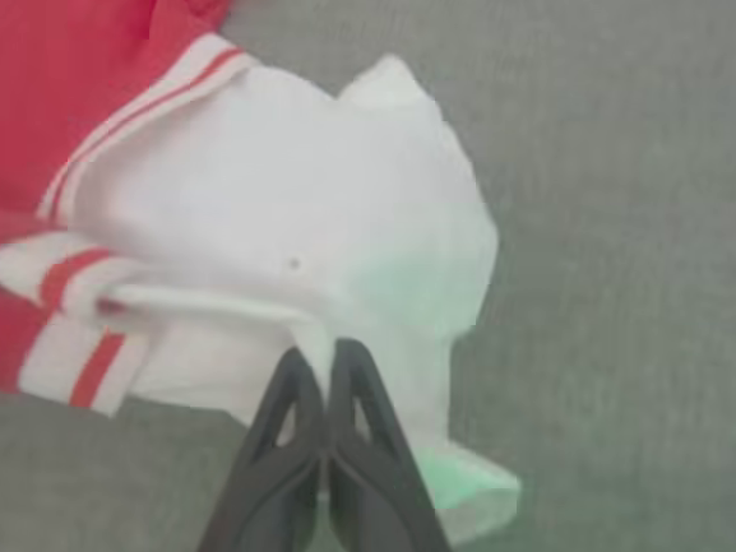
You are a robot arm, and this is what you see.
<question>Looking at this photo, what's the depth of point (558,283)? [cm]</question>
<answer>I'd say 19.2 cm.</answer>
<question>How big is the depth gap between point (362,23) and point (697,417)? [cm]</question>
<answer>Around 5.3 cm, I think.</answer>
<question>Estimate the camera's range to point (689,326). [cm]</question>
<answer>18.9 cm or so.</answer>
